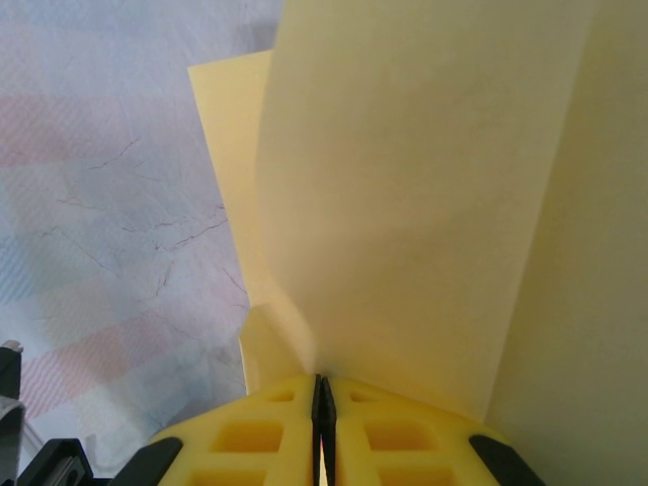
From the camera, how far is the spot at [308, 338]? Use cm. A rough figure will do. 9 centimeters
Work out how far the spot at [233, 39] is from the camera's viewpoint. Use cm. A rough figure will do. 8 centimeters
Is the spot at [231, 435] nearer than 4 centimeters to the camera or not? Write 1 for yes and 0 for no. 0
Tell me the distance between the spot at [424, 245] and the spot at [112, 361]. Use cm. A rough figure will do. 18 centimeters
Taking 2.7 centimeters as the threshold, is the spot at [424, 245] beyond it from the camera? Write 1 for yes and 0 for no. 1
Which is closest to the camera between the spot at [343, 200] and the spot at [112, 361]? The spot at [343, 200]
